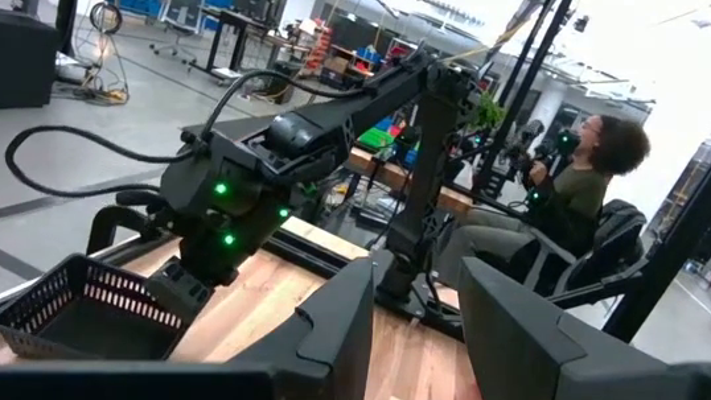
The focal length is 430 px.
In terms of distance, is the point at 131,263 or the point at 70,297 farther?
the point at 131,263

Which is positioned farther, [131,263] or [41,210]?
[41,210]

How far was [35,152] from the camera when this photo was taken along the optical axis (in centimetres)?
268.8

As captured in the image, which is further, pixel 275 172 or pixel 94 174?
pixel 94 174

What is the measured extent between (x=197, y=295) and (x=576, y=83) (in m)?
5.147

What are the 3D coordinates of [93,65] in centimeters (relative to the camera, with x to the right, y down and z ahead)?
(-235.7, -121.7, 400.1)

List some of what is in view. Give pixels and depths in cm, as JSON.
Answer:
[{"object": "basket", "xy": [91, 309], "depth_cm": 50.7}]

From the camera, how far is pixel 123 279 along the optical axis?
0.500m

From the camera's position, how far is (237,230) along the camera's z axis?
16.27 inches

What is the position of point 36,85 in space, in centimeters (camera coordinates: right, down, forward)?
(-226.4, -81.9, 317.9)

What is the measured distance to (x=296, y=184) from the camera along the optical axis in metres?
0.404

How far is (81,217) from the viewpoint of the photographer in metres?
2.258

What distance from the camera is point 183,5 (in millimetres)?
5270

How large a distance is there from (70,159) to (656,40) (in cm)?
520.8

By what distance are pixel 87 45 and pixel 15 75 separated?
4.890ft

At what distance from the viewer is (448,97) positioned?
1.759 ft

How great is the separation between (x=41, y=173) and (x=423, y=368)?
105.21 inches

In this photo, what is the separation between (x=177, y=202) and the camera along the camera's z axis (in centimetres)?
39.9
